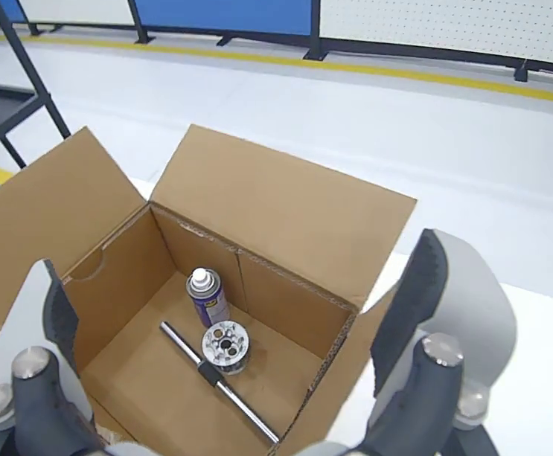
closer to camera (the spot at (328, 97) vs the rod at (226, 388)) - the rod at (226, 388)
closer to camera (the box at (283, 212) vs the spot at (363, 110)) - the box at (283, 212)
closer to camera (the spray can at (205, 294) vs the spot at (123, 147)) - the spray can at (205, 294)
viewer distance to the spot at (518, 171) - 156.9 cm
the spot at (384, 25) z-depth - 210.2 cm
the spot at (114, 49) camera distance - 271.3 cm
